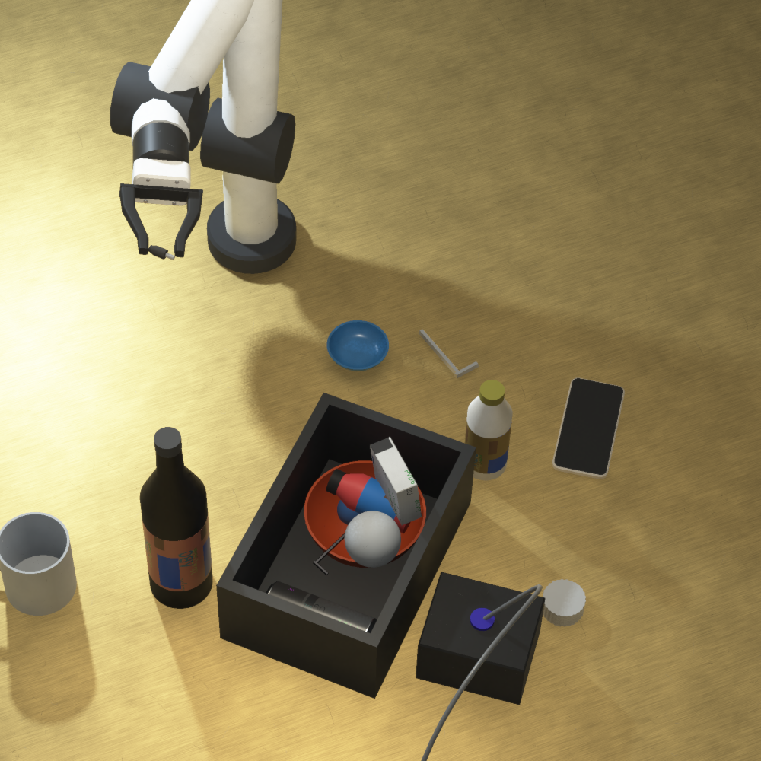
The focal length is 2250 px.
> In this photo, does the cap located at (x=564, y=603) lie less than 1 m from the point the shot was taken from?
no
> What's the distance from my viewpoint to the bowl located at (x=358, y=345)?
~2.93 m
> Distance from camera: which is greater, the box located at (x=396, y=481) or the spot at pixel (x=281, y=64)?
the spot at pixel (x=281, y=64)
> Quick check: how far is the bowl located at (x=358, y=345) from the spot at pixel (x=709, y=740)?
~0.70 m
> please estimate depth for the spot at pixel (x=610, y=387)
~2.89 m
